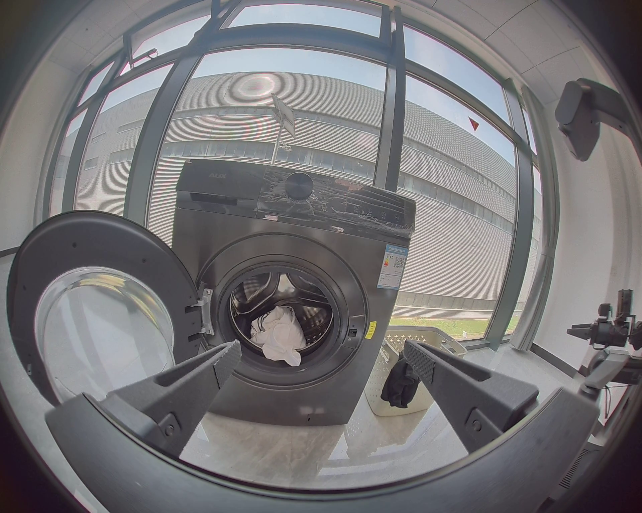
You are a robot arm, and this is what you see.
lens-to-pixel 394,385 distance	46.5 centimetres.
pixel 282,212 camera range	36.2 centimetres.
nearer item, pixel 326,376 vs pixel 423,191	Pixel 326,376.
measured distance pixel 282,212 to pixel 394,385	62.1 centimetres.
